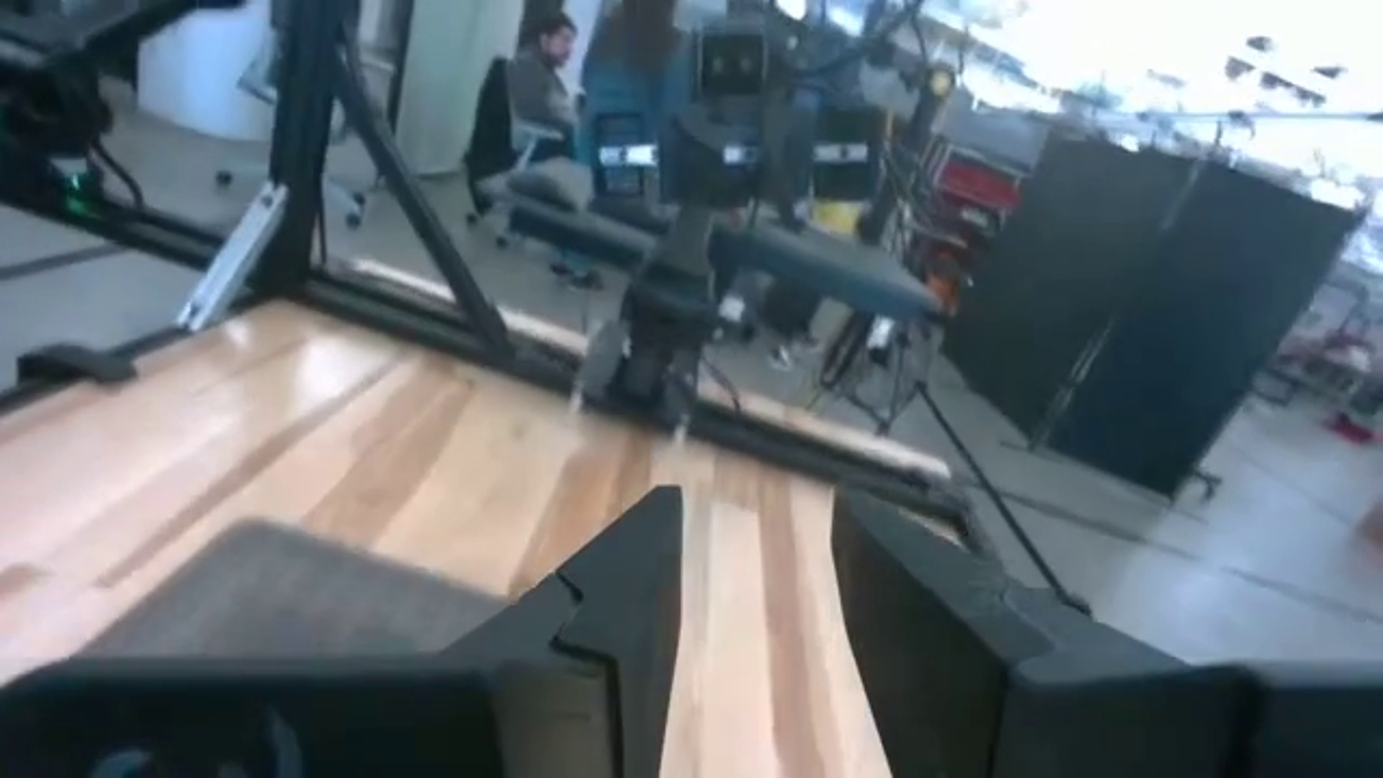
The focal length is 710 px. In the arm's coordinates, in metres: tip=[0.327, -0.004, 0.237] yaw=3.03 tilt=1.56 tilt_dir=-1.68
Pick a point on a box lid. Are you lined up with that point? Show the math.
Box lid: pixel (282, 595)
Where the gripper would land if lowered vertically: below the picture
Error right in the picture ~ -0.120 m
Error up in the picture ~ 0.147 m
Picture right, in the arm's axes = (cos(yaw), sin(yaw)) = (cos(3.03), sin(3.03)) = (-0.994, 0.111)
Picture up, in the arm's axes = (-sin(yaw), cos(yaw)) = (-0.111, -0.994)
Move = error right * picture right + error up * picture up = -0.120 * (-0.994, 0.111) + 0.147 * (-0.111, -0.994) = (0.103, -0.159) m
New position = tip + move = (0.327, -0.004) + (0.103, -0.159) = (0.430, -0.163) m
Distance to move = sqrt(0.103**2 + (-0.159)**2) = 0.189 m
Lined up (within 0.02 m)? 0.189 >= 0.02, so no
